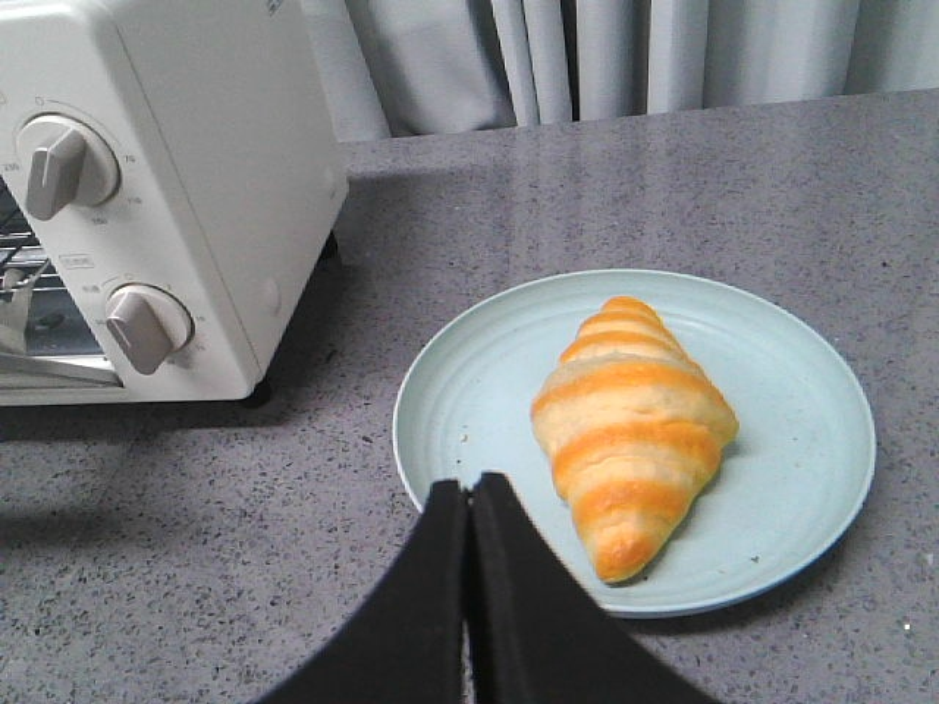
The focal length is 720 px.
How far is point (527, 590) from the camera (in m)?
0.08
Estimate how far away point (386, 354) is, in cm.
40.1
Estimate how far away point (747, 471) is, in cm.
30.3
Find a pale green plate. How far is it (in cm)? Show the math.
Position in the image: (790, 487)
Edges: (448, 326), (839, 538)
Size in the image = √((839 − 448)² + (538 − 326)²) = 445 px
Real size ≈ 19.7 cm
Depth = focal length × real size ÷ size in the image = 720 × 19.7 ÷ 445 = 31.9 cm
